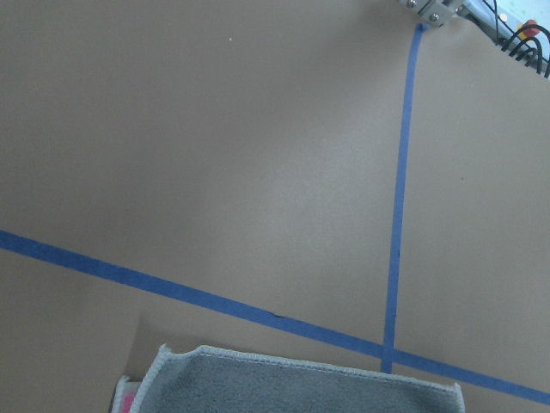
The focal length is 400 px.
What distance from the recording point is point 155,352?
247 mm

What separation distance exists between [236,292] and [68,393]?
0.115 metres

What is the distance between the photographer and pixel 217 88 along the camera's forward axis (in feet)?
1.067

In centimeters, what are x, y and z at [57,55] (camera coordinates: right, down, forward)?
(-15.5, -10.8, 28.2)

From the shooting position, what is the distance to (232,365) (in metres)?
0.261

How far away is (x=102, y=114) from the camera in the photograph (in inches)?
11.07

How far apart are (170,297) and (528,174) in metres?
0.405

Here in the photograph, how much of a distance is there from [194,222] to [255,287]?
6.4cm

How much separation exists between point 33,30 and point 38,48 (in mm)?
15

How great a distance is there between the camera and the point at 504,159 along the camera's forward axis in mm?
435

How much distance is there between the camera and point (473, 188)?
402 millimetres

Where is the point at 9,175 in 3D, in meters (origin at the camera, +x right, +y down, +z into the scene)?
(-0.165, -0.020, 0.247)

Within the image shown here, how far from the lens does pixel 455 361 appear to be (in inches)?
12.93

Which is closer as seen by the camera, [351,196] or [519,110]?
[351,196]

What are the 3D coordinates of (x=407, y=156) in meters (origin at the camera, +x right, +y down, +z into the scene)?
(0.127, -0.050, 0.382)

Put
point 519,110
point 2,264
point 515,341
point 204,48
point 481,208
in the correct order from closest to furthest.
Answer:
point 2,264, point 204,48, point 515,341, point 481,208, point 519,110

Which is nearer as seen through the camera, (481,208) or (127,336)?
(127,336)

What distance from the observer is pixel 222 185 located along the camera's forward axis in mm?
300

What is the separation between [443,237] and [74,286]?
0.304 m

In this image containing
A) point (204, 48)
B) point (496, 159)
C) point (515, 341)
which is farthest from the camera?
point (496, 159)

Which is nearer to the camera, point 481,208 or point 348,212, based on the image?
point 348,212

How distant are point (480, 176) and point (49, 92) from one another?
0.395 meters

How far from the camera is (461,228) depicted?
37.9 cm
